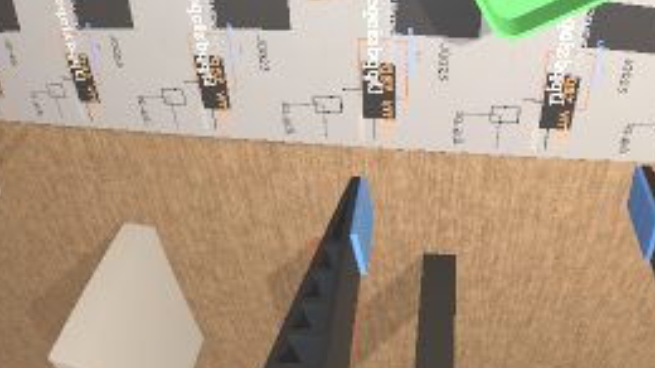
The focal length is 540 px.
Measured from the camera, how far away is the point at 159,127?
2.357 feet

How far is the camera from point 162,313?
2.447 m

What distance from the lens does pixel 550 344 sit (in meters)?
2.376

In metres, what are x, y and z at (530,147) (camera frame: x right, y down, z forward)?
(0.244, -0.043, 0.611)

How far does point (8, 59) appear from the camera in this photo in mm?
710

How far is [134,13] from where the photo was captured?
2.015 ft

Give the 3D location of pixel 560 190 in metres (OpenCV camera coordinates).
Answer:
(0.822, 0.032, 1.772)

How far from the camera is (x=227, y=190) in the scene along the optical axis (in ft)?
6.915

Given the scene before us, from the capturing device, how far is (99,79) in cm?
69.1

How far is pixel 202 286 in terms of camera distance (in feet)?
8.442

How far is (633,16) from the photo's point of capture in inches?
18.74
